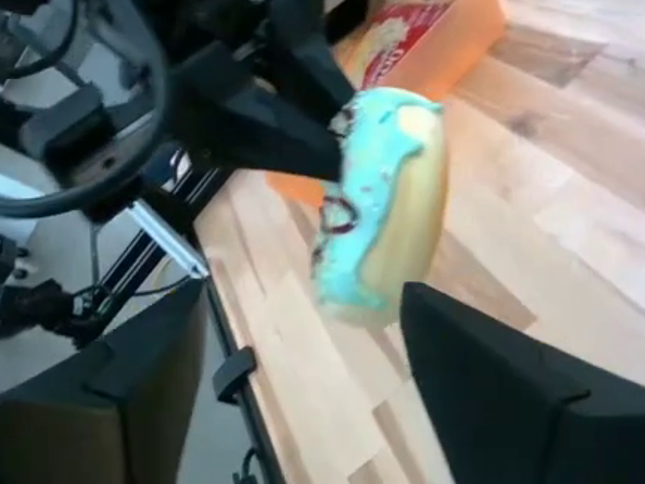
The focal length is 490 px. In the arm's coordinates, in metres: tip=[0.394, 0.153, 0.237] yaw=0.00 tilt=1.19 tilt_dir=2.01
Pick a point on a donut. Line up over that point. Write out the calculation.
Donut: at (382, 203)
Spot straight below the gripper: (637, 456)
Gap right in the image ≈ 0.012 m, after correcting for the viewing angle (in raw pixels, the point is left of the landing spot)
Gap up in the image ≈ 0.032 m
Image right, in the arm's axes = (cos(yaw), sin(yaw)) = (cos(0.00), sin(0.00)) = (1.000, 0.000)
Image up, in the arm's axes = (-sin(yaw), cos(yaw)) = (0.000, 1.000)
Move = gap right × image right + gap up × image up = 0.012 × (1.000, 0.000) + 0.032 × (0.000, 1.000) = (0.012, 0.032) m
Goal = tip + move = (0.394, 0.153) + (0.012, 0.032) = (0.406, 0.185) m
Distance to move = √(0.012² + 0.032²) = 0.034 m
Already lined up (within 0.02 m)? 0.034 ≥ 0.02, so no
